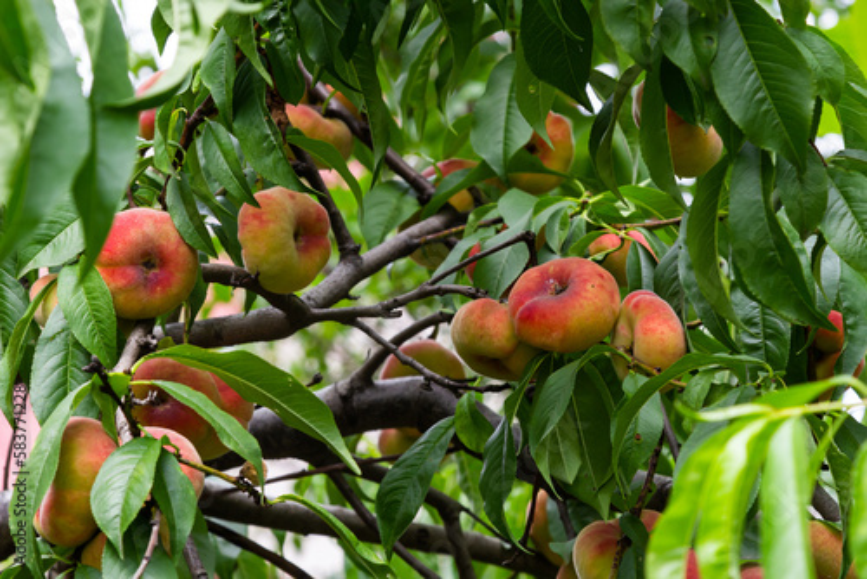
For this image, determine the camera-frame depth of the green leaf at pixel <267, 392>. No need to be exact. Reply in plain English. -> The camera sees the green leaf at pixel <267, 392> at a depth of 0.79 meters.
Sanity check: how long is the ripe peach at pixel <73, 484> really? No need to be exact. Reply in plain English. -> The maximum extent of the ripe peach at pixel <73, 484> is roughly 0.06 meters.
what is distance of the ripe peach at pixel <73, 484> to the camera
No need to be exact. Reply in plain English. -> The ripe peach at pixel <73, 484> has a depth from the camera of 0.74 meters.
